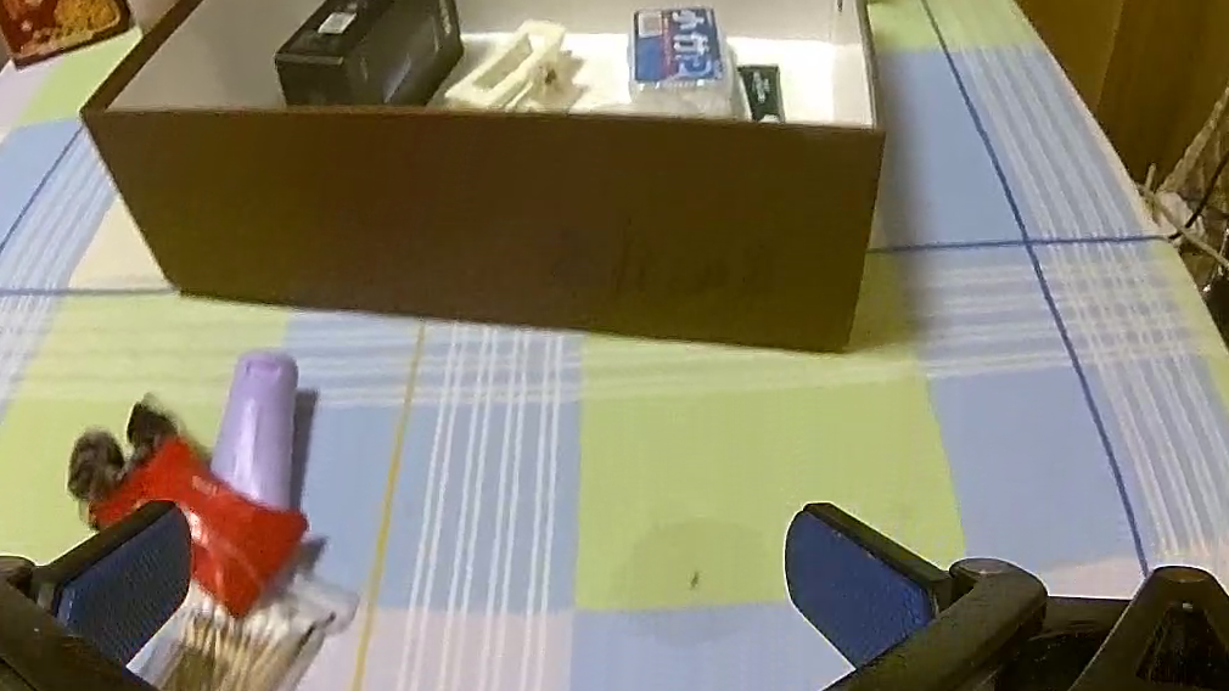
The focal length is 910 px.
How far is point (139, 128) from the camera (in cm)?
37.5
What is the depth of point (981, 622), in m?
0.074
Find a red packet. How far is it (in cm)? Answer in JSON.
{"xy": [231, 526], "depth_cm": 31.2}
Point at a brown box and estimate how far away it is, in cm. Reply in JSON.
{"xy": [492, 215], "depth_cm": 36.0}
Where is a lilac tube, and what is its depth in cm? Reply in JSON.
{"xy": [261, 423], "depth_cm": 35.9}
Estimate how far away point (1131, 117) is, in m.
0.848
